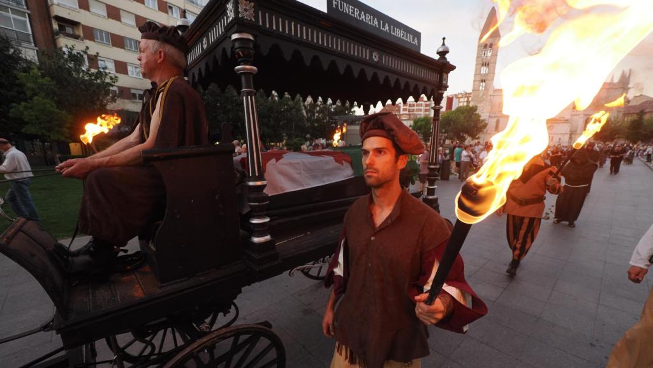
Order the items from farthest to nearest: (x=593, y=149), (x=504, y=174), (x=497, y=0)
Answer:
1. (x=593, y=149)
2. (x=497, y=0)
3. (x=504, y=174)

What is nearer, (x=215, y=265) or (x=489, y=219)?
(x=215, y=265)

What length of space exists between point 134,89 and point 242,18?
34.0 meters

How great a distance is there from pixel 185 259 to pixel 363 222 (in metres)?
1.37

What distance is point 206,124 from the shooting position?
7.45ft

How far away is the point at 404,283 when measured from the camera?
1.44m

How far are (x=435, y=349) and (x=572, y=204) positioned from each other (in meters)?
6.94

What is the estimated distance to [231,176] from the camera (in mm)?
2066

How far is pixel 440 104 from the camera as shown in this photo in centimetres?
495

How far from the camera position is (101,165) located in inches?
70.5

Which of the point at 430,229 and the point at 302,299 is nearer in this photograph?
the point at 430,229

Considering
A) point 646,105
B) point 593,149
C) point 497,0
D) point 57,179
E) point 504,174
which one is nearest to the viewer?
point 504,174

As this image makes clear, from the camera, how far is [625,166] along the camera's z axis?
2644cm

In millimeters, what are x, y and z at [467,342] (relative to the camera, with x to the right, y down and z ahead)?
(1623, 1813, 2912)

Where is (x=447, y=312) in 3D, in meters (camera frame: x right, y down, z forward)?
(0.57, 0.60, 1.19)

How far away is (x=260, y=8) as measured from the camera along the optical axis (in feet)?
7.09

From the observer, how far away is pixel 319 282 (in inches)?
171

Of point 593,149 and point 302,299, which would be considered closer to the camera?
point 302,299

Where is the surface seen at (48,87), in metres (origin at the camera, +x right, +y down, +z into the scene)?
(-18.03, -6.22, 16.42)

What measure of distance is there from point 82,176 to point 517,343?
14.5 ft

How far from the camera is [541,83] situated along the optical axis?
1158 millimetres

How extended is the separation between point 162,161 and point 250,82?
1033mm

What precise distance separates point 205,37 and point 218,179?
1.64 meters
